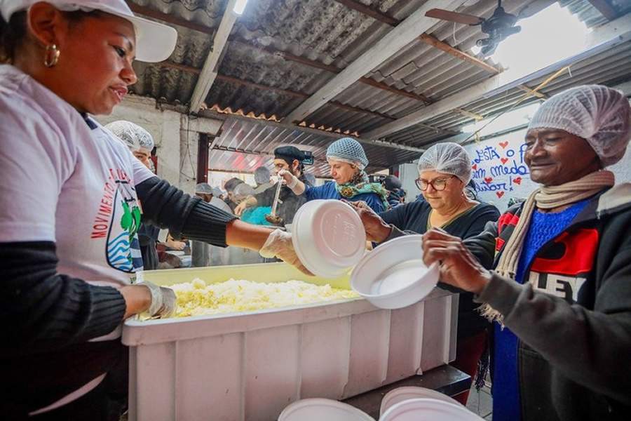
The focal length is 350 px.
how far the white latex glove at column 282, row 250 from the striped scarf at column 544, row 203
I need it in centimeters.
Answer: about 67.8 centimeters
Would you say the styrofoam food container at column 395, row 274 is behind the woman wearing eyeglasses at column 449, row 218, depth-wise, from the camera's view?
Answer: no
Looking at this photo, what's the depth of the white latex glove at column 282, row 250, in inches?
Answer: about 39.5 inches
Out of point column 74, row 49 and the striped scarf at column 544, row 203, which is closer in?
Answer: point column 74, row 49
